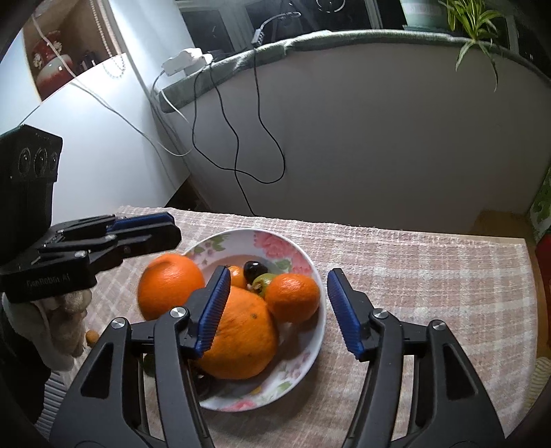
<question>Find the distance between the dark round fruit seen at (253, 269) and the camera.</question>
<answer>The camera is 19.2 centimeters from the dark round fruit seen at (253, 269).</answer>
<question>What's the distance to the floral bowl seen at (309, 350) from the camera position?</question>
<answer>The floral bowl seen at (309, 350) sits about 12.7 centimeters away.</answer>
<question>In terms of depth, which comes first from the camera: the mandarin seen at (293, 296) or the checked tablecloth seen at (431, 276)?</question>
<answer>The mandarin, by the look of it.</answer>
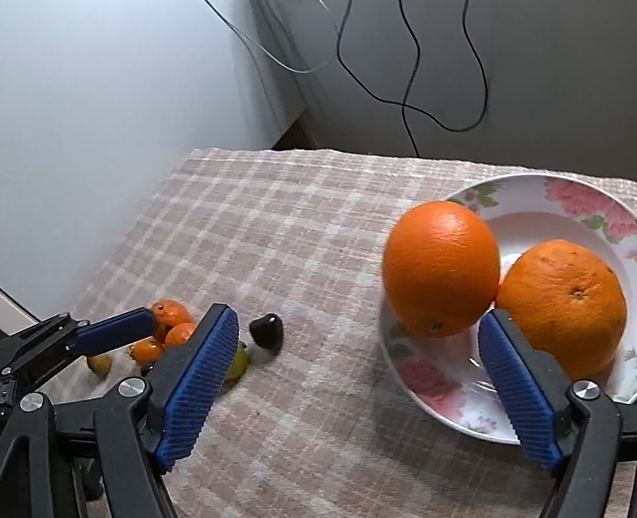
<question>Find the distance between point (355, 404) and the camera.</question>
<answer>The camera is 22.5 centimeters from point (355, 404).</answer>
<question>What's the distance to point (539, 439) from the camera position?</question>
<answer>Point (539, 439) sits about 6.6 centimeters away.</answer>
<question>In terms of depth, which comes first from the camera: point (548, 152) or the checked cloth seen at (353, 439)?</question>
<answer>The checked cloth seen at (353, 439), by the look of it.</answer>
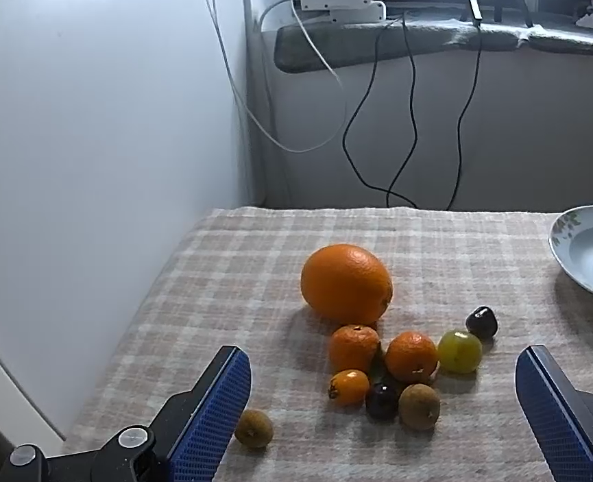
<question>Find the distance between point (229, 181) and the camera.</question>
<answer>The camera is 66.7 centimeters from point (229, 181).</answer>
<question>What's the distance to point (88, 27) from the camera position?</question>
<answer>Point (88, 27) sits about 31.3 centimeters away.</answer>
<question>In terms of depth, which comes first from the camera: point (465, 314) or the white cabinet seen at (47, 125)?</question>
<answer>The white cabinet seen at (47, 125), by the look of it.</answer>
